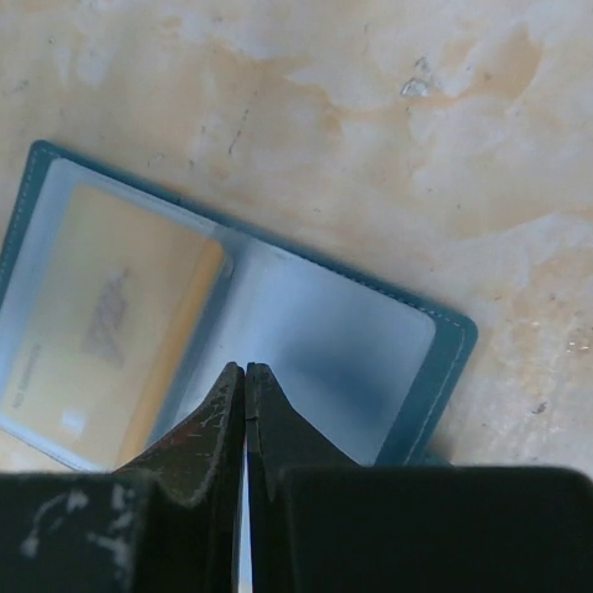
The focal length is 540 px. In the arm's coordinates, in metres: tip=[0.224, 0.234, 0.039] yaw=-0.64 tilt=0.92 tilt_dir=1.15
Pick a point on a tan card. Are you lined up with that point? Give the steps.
Tan card: pixel (99, 321)
Where the gripper would land if lowered straight down: (271, 364)
Gap right in the picture: about -0.055 m
Gap up in the picture: about 0.014 m
Picture right, in the arm's axes = (cos(yaw), sin(yaw)) = (cos(-0.64), sin(-0.64)) = (0.802, -0.597)
Picture up, in the arm's axes = (-sin(yaw), cos(yaw)) = (0.597, 0.802)
Move = gap right * picture right + gap up * picture up = -0.055 * (0.802, -0.597) + 0.014 * (0.597, 0.802) = (-0.036, 0.044) m
Target = tip + move = (0.224, 0.234) + (-0.036, 0.044) = (0.188, 0.278) m
Distance to move = sqrt((-0.036)^2 + 0.044^2) = 0.057 m
Lined up (within 0.02 m)? 0.057 >= 0.02, so no
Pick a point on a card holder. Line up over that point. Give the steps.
Card holder: pixel (334, 347)
Where the gripper would land if lowered straight down: (271, 364)
Gap right in the picture: about 0.021 m
Gap up in the picture: about 0.007 m
Picture right, in the arm's axes = (cos(yaw), sin(yaw)) = (cos(-0.64), sin(-0.64)) = (0.802, -0.597)
Picture up, in the arm's axes = (-sin(yaw), cos(yaw)) = (0.597, 0.802)
Move = gap right * picture right + gap up * picture up = 0.021 * (0.802, -0.597) + 0.007 * (0.597, 0.802) = (0.021, -0.007) m
Target = tip + move = (0.224, 0.234) + (0.021, -0.007) = (0.245, 0.227) m
Distance to move = sqrt(0.021^2 + (-0.007)^2) = 0.022 m
Already lined up (within 0.02 m)? 0.022 >= 0.02, so no
